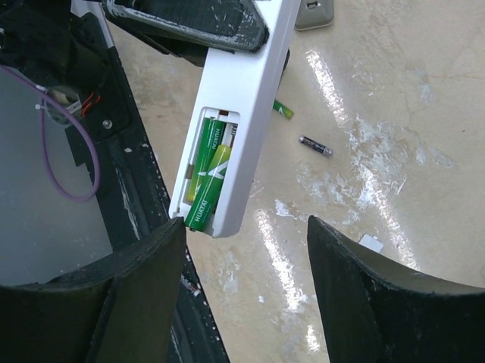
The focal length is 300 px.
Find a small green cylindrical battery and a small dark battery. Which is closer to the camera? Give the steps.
Small green cylindrical battery: at (201, 211), depth ≈ 14.0 cm
Small dark battery: at (317, 147), depth ≈ 35.6 cm
Comparison: 14.0 < 35.6
Closer: small green cylindrical battery
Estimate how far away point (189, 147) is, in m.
0.15
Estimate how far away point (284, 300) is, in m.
0.37
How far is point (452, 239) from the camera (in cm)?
32.0
